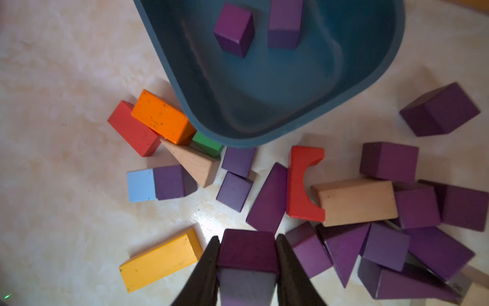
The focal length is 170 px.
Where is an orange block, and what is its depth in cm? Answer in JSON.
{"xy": [162, 116], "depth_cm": 17.1}
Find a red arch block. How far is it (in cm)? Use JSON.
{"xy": [296, 183], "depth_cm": 14.6}
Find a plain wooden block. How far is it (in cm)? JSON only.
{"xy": [357, 203], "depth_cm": 14.5}
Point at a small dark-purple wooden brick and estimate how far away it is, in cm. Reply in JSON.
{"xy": [247, 251], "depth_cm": 8.1}
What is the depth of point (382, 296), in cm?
14.0
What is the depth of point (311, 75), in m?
0.178
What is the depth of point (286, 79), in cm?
18.1
